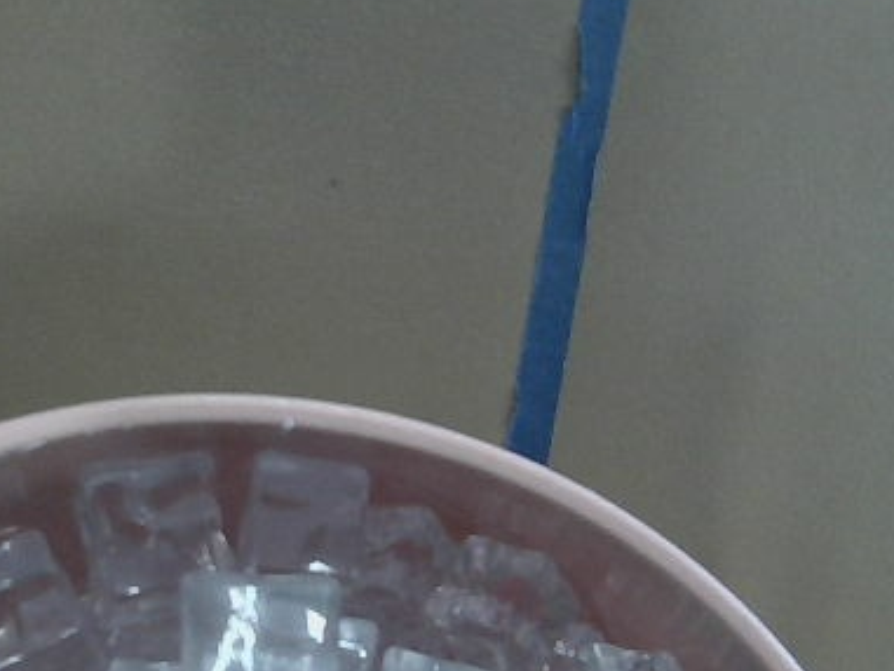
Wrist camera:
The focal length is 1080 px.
From this photo, how wide is the ice @ column 303, row 514? A rough figure will do.
19 millimeters.
